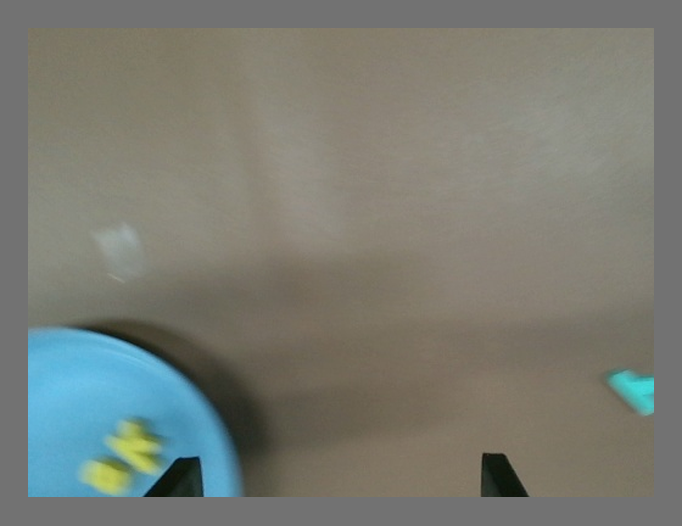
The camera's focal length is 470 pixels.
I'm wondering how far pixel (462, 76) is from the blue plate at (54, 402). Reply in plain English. Between the blue plate at (54, 402) and pixel (462, 76), the distance is 32.4 cm.
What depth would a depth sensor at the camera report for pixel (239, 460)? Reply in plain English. The distance between the lens and pixel (239, 460) is 30.8 cm.
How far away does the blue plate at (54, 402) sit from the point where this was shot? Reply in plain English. The camera is separated from the blue plate at (54, 402) by 31.1 cm.
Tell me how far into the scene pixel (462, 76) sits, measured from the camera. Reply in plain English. Along the camera's viewing axis, pixel (462, 76) is 27.0 cm out.
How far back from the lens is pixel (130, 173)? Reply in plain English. The distance between the lens and pixel (130, 173) is 29.6 cm.
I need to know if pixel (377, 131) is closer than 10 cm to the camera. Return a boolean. false
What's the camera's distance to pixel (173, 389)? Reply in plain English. Seen from the camera, pixel (173, 389) lies at a depth of 29.5 cm.
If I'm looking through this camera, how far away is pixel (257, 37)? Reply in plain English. From where the picture was taken, pixel (257, 37) is about 28.0 cm away.
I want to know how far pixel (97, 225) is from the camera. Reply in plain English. From where the picture was taken, pixel (97, 225) is about 30.2 cm away.
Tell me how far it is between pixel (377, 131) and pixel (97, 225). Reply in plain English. In the real scene, pixel (377, 131) and pixel (97, 225) are separated by 18.2 cm, point to point.
